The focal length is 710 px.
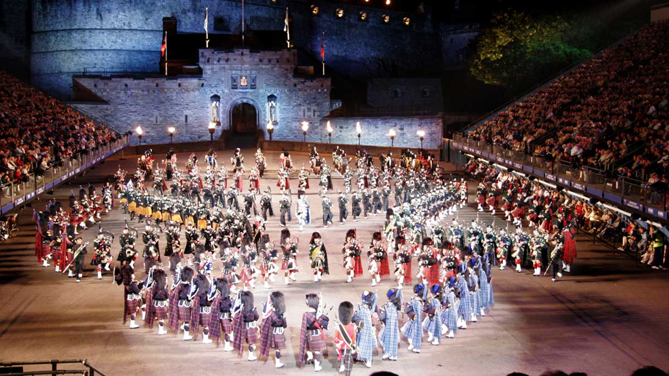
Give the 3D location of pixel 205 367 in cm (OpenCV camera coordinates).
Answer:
(-260, 364, 1438)

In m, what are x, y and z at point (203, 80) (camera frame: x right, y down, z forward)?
(-10.10, -8.31, 54.88)

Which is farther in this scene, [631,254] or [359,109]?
[359,109]

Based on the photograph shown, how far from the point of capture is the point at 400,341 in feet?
52.0

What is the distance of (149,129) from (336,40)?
758 inches

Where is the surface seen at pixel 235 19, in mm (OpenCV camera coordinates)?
(-8364, -14278, 60031)

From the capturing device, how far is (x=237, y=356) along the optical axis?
15.0 m

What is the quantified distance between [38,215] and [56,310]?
8.90 metres

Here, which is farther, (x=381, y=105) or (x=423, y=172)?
(x=381, y=105)

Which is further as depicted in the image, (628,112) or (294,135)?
(294,135)

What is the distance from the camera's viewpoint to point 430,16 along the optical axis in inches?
2596

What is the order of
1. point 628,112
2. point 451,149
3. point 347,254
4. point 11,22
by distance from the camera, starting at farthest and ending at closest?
point 11,22 → point 451,149 → point 628,112 → point 347,254

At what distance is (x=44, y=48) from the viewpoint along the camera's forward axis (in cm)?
5738

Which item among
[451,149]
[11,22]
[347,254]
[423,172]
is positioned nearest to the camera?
[347,254]

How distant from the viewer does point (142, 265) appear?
22.5 m

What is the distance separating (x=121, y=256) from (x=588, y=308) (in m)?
13.2

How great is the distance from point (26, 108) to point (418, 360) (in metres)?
29.9

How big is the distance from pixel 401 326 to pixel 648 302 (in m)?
6.84

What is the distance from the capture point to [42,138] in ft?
107

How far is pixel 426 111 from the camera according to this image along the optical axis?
55.4m

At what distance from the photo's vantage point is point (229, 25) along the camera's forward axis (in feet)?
197

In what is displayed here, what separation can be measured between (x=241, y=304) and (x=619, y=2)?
42604mm

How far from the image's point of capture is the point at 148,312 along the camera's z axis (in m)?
16.6
